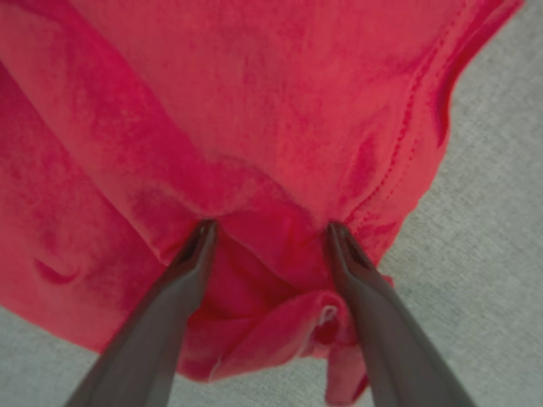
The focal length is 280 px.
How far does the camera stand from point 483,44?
0.261 feet

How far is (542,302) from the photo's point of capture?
10.9 centimetres

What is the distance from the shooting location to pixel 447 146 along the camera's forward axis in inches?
3.46

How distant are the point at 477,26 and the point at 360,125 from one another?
0.135 ft

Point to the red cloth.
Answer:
[237,113]

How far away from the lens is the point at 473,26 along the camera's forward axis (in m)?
0.077

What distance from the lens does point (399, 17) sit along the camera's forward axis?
0.247 feet

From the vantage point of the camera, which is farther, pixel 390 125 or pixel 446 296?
pixel 446 296

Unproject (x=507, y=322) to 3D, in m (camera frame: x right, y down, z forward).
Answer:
(0.093, 0.047, 0.110)

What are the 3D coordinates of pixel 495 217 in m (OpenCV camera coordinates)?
(0.076, 0.005, 0.096)

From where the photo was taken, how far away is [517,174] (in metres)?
0.092

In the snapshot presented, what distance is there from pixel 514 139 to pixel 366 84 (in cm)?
5.2

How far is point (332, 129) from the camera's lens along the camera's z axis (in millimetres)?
84

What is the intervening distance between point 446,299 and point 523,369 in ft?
0.193

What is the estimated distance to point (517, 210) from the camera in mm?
96

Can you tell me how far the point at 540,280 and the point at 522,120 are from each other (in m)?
0.062

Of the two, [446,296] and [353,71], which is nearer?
[353,71]

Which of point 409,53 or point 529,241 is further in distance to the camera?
point 529,241
